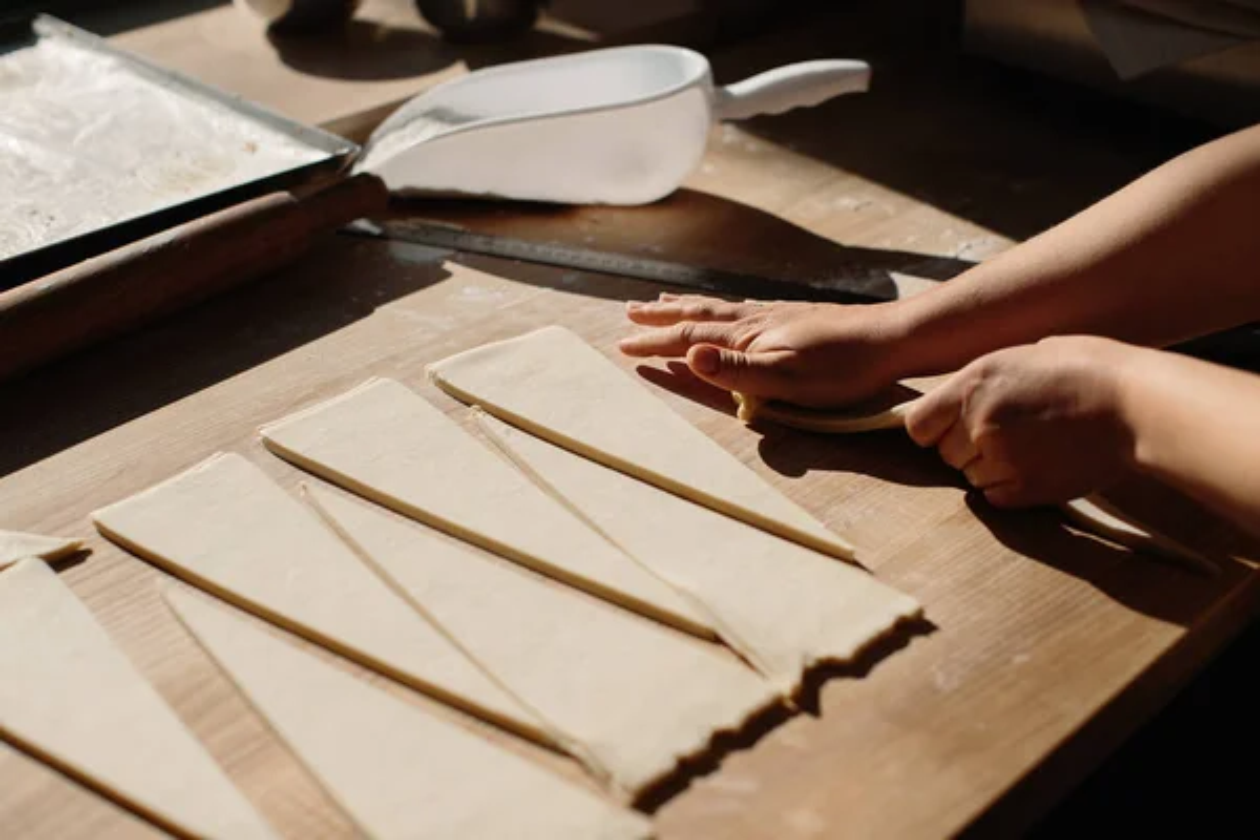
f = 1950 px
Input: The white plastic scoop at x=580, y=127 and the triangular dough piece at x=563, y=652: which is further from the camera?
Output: the white plastic scoop
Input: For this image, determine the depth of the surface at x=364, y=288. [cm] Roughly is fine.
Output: ~115 cm
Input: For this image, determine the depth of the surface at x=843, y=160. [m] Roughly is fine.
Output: ~1.30 m
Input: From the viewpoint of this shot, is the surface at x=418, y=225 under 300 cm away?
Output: yes
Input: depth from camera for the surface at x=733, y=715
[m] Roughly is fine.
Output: ~0.82 m
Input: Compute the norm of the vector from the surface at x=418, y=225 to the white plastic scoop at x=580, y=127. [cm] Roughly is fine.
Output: ~12 cm
